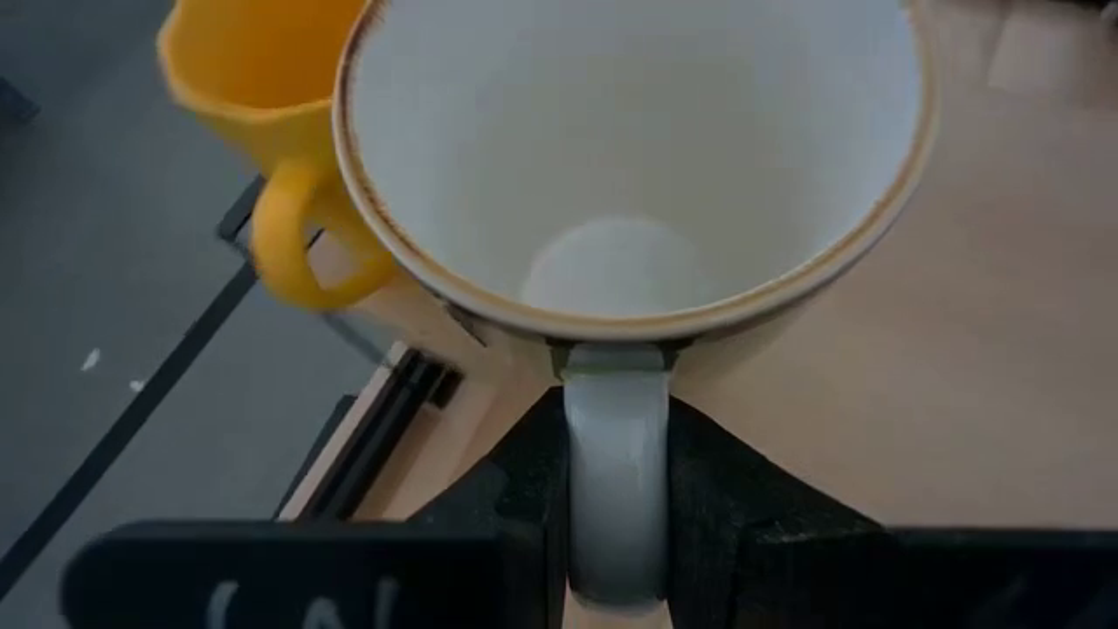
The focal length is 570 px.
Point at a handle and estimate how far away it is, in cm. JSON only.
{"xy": [301, 200], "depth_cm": 13.6}
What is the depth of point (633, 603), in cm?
8.0
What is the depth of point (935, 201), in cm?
20.6
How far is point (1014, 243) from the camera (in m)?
0.194
